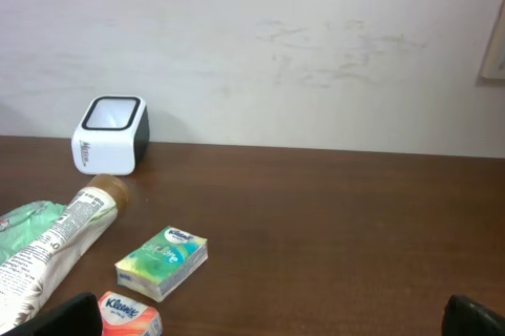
[request] Suppose the white tube gets carried past the orange Kleenex pack at pixel (124, 331) to its far side. Would it go right or left across the image?
[reply] right
[request] To widen the gap between the white tube and the green tissue pack at pixel (162, 261) by nudging only the green tissue pack at pixel (162, 261), which side of the green tissue pack at pixel (162, 261) do you touch, right or left, in the camera's view?
[reply] left
[request] If this image were projected onto a see-through screen, is the orange Kleenex pack at pixel (124, 331) on the left or right for viewers behind the screen?
[reply] right
[request] In photo terms, if a rope tied to the green tissue pack at pixel (162, 261) is pulled rightwards, does the green tissue pack at pixel (162, 261) move toward the centre or away from the centre?
[reply] toward the centre
[request] Which of the orange Kleenex pack at pixel (124, 331) or the green tissue pack at pixel (162, 261) sits with a smaller gap to the image's lower border?
[reply] the orange Kleenex pack
